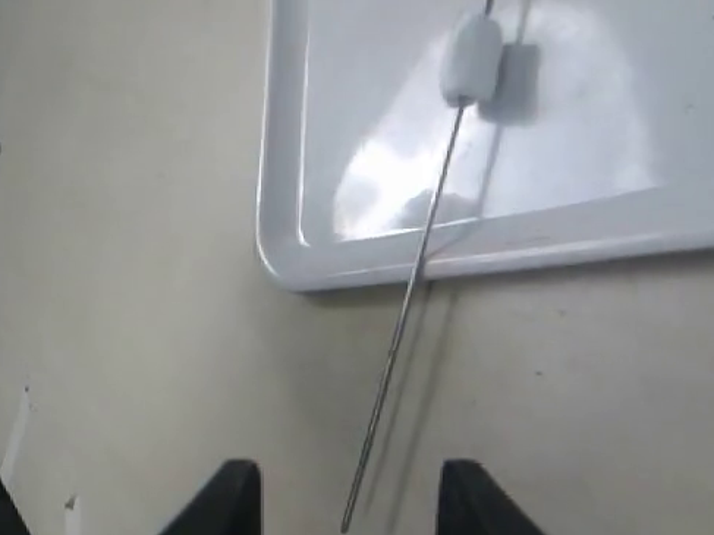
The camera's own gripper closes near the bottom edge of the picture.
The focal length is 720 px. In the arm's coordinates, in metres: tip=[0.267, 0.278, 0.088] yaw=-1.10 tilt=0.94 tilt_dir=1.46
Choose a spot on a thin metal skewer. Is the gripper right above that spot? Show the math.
Thin metal skewer: at (449, 153)
Spot straight below the gripper: (648, 476)
Offset right in the picture ≈ -0.065 m
Offset up in the picture ≈ 0.103 m
Picture right, in the arm's axes = (cos(yaw), sin(yaw)) = (cos(-1.10), sin(-1.10)) = (0.454, -0.891)
Picture up, in the arm's axes = (-sin(yaw), cos(yaw)) = (0.891, 0.454)
Move = offset right × picture right + offset up × picture up = -0.065 × (0.454, -0.891) + 0.103 × (0.891, 0.454) = (0.062, 0.105) m
Goal = tip + move = (0.267, 0.278) + (0.062, 0.105) = (0.329, 0.383) m
Distance to move = √(0.062² + 0.105²) = 0.122 m
Lined up (within 0.02 m)? 0.122 ≥ 0.02, so no
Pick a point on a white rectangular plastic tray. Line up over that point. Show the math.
White rectangular plastic tray: at (651, 126)
Spot straight below the gripper: (648, 476)
Offset right in the picture ≈ 0.002 m
Offset up in the picture ≈ 0.094 m
Picture right, in the arm's axes = (cos(yaw), sin(yaw)) = (cos(-1.10), sin(-1.10)) = (0.454, -0.891)
Picture up, in the arm's axes = (-sin(yaw), cos(yaw)) = (0.891, 0.454)
Move = offset right × picture right + offset up × picture up = 0.002 × (0.454, -0.891) + 0.094 × (0.891, 0.454) = (0.085, 0.041) m
Goal = tip + move = (0.267, 0.278) + (0.085, 0.041) = (0.352, 0.319) m
Distance to move = √(0.085² + 0.041²) = 0.094 m
Lined up before moving (within 0.02 m)? 0.094 ≥ 0.02, so no
